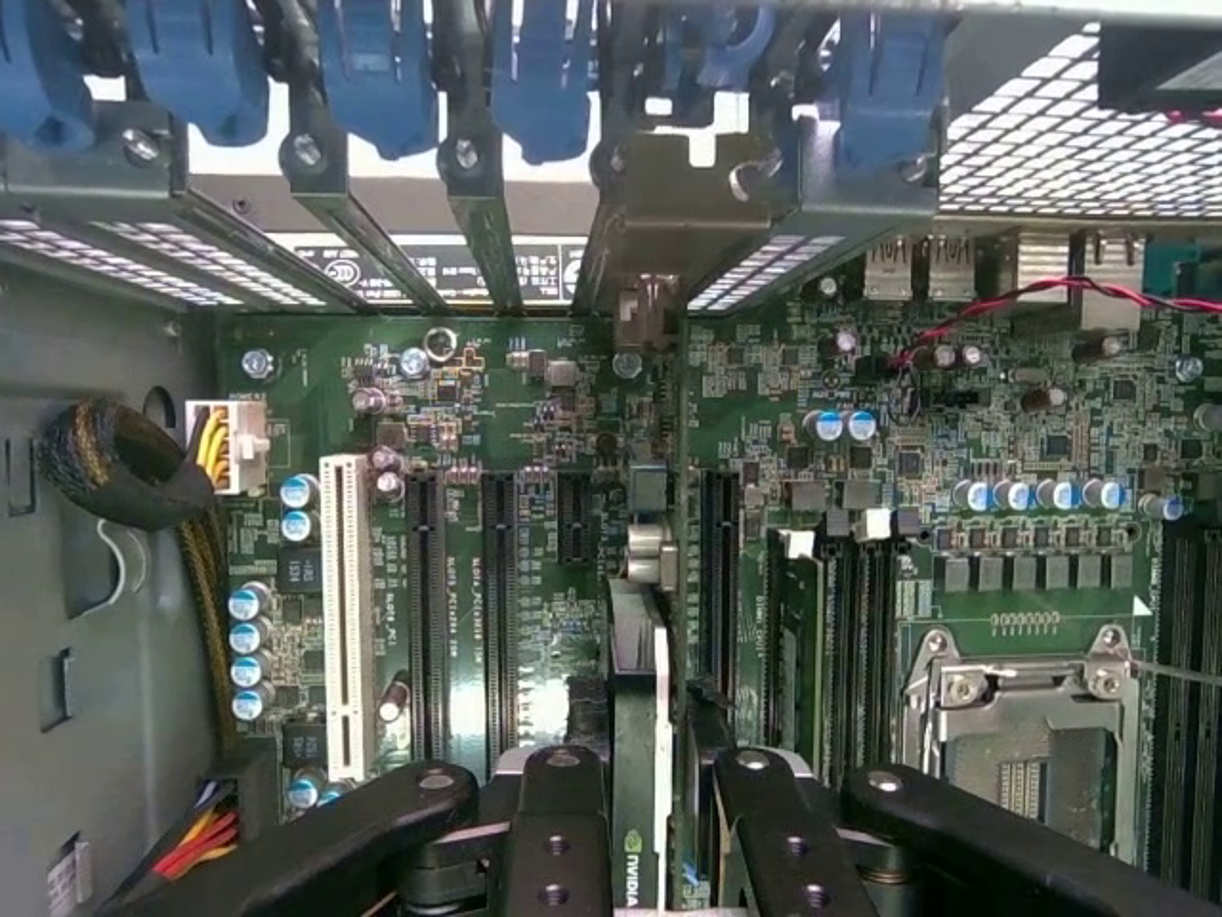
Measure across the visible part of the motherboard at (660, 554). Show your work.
True size ~ 27.6 cm
Edge pixels: (230, 530), (1160, 583)
Size in pixels = sqrt((1160 - 230)**2 + (583 - 530)**2) = 932 px
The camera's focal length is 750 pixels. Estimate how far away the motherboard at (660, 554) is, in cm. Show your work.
Depth = focal length * true size / size in pixels = 750 * 27.6 / 932 = 22.2 cm
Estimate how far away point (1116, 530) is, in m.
0.227
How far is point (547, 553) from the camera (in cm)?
21.3
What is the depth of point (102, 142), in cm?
9.4
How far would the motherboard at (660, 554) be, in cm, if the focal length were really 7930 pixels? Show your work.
Depth = focal length * true size / size in pixels = 7930 * 27.6 / 932 = 234.8 cm
